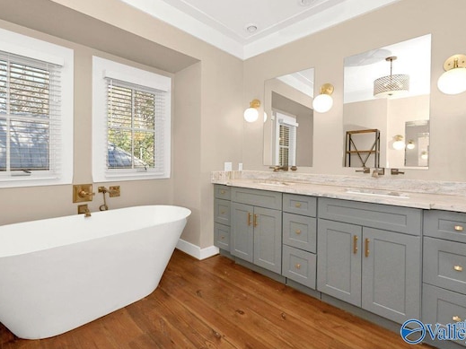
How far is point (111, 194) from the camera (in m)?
2.65
